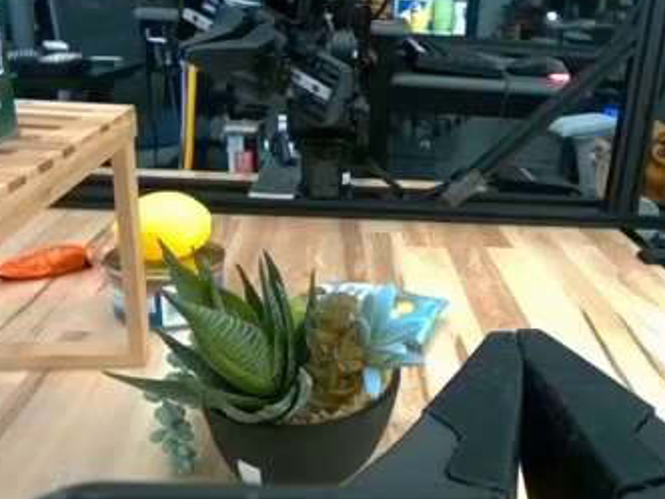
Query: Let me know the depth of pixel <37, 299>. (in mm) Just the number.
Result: 555
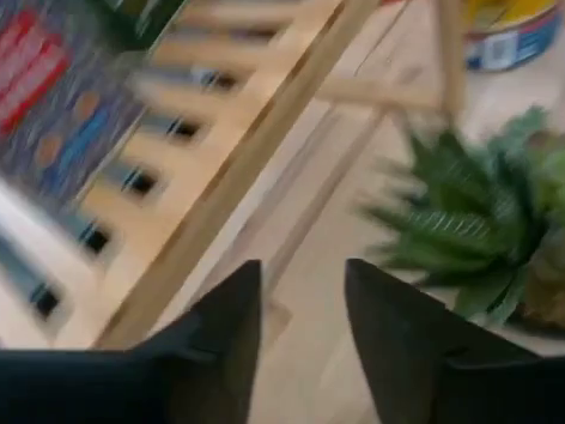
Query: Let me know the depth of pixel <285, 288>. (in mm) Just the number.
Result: 296
